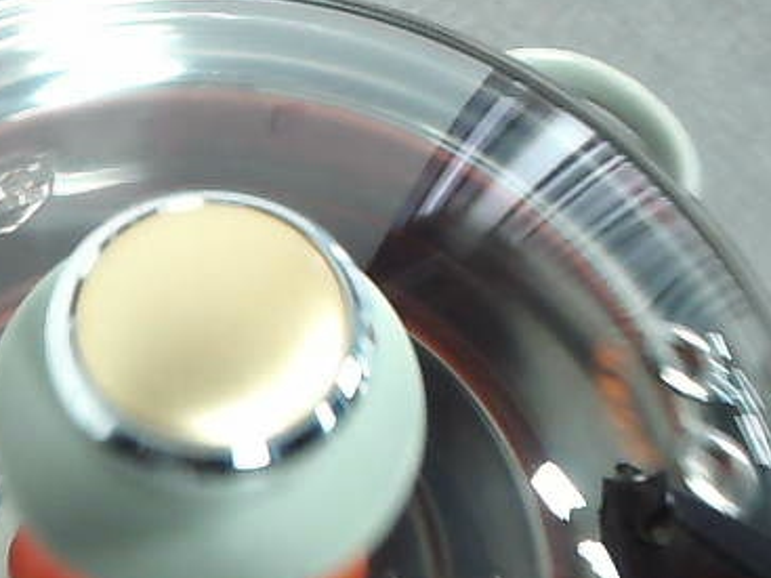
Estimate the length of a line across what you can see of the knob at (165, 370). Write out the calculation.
Physical size: about 6.5 cm
Opposite edges: (59, 264), (354, 560)
Apparent size = sqrt((354 - 59)^2 + (560 - 264)^2) = 418 px
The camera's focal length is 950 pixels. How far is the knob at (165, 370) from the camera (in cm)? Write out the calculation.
Depth = focal length * physical size / apparent size = 950 * 6.5 / 418 = 14.8 cm
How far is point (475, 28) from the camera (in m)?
0.437
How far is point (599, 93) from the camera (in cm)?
26.1
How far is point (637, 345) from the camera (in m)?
0.223
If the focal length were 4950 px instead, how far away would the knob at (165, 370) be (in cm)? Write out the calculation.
Depth = focal length * physical size / apparent size = 4950 * 6.5 / 418 = 77.0 cm
